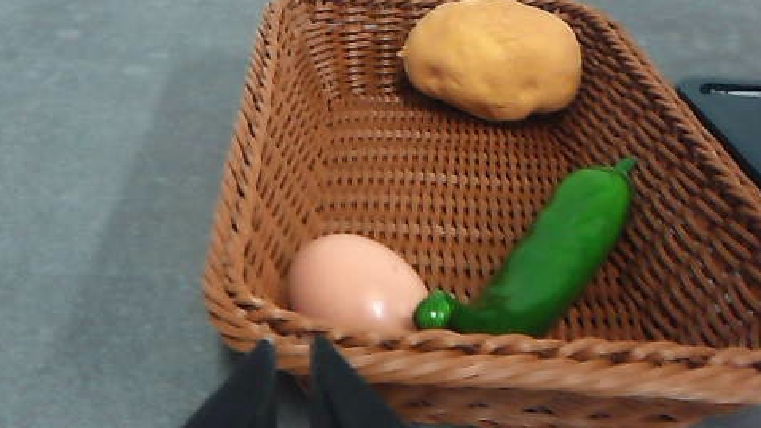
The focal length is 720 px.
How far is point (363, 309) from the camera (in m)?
0.24
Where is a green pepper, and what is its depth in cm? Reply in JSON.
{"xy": [553, 252], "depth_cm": 27.3}
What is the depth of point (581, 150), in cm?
37.2
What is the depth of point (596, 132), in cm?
36.6
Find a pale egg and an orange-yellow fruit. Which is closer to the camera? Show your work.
Pale egg: pixel (354, 284), depth ≈ 24.4 cm
Orange-yellow fruit: pixel (492, 58), depth ≈ 37.1 cm
Depths: 24.4 < 37.1
Closer to the camera: pale egg
